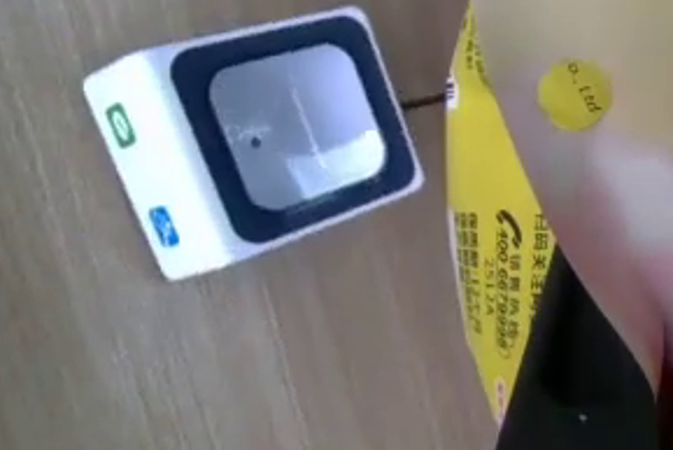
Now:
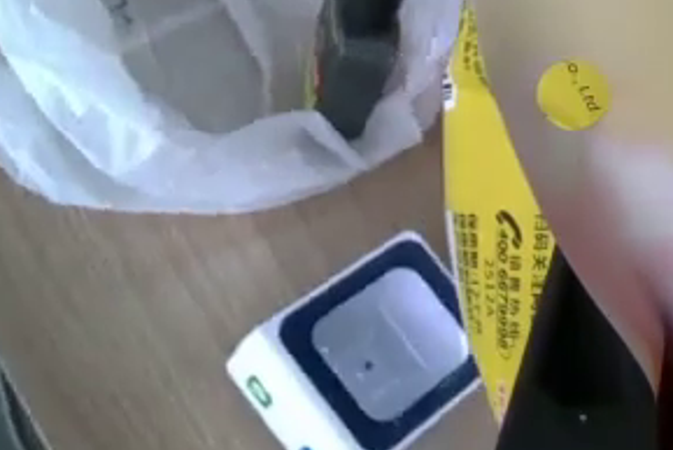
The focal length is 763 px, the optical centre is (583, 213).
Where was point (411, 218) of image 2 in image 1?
out of view
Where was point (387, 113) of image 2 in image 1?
out of view
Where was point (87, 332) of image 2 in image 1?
out of view
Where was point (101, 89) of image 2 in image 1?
out of view
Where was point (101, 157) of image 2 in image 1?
out of view
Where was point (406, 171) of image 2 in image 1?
out of view
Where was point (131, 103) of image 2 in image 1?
out of view
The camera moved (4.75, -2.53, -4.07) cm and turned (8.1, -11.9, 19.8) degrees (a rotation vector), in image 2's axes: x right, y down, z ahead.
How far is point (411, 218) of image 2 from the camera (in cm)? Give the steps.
Same point in image 1: out of view, so can't triangulate
Depth by eye ~ 48.8 cm
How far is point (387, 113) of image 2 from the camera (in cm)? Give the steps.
Same point in image 1: out of view, so can't triangulate
Depth by eye ~ 46.1 cm
